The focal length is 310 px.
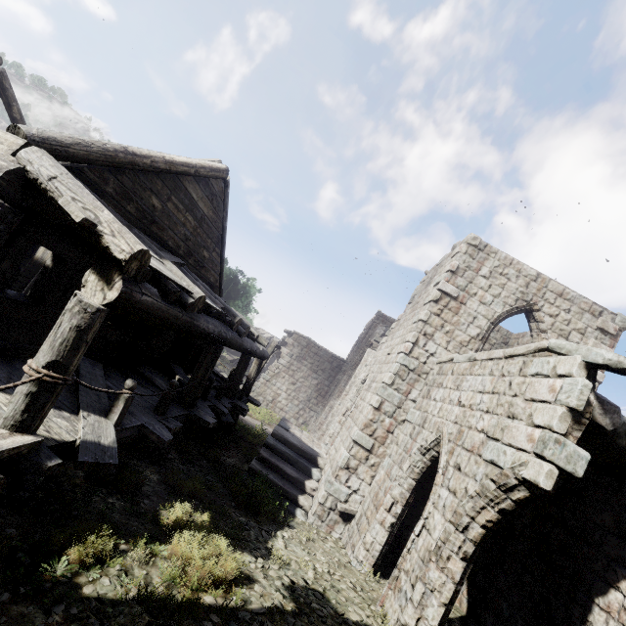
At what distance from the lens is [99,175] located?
5.90 meters

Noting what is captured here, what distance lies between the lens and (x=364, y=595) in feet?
20.1

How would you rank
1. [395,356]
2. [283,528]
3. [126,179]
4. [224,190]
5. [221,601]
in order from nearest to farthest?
[221,601], [126,179], [283,528], [224,190], [395,356]

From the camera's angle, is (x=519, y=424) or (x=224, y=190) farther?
(x=224, y=190)

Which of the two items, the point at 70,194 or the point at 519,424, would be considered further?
the point at 519,424

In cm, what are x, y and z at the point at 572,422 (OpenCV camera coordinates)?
(371, 156, 448)

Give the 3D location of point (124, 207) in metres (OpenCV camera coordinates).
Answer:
(-4.05, -2.26, 6.73)

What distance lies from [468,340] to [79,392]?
10.6 meters

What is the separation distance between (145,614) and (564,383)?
613 cm

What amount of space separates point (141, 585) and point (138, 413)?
3078mm

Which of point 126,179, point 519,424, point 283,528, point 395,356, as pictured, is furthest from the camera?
point 395,356

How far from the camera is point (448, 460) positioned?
6.50 meters

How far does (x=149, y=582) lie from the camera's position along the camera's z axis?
3824 millimetres

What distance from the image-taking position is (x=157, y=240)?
318 inches

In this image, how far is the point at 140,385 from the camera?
25.0ft

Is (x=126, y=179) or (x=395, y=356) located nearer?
(x=126, y=179)

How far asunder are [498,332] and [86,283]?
17443mm

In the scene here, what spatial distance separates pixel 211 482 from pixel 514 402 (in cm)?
738

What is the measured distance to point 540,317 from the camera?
10602mm

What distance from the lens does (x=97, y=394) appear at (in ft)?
18.6

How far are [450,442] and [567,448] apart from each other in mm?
2813

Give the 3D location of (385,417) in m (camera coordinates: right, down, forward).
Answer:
(2.34, 3.35, 10.06)

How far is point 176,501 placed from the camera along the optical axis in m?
5.86
